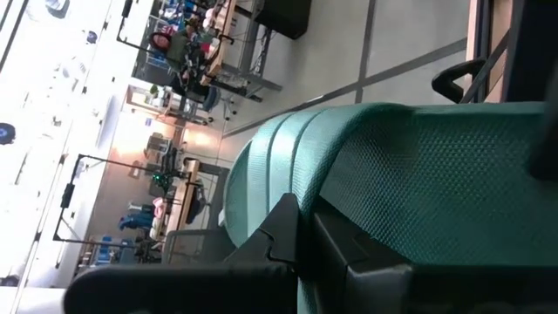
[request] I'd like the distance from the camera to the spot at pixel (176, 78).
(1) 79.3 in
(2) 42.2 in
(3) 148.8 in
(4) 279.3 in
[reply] (3) 148.8 in
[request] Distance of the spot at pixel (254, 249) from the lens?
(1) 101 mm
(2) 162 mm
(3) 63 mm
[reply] (3) 63 mm
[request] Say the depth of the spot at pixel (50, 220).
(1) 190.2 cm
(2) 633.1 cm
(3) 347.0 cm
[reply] (3) 347.0 cm
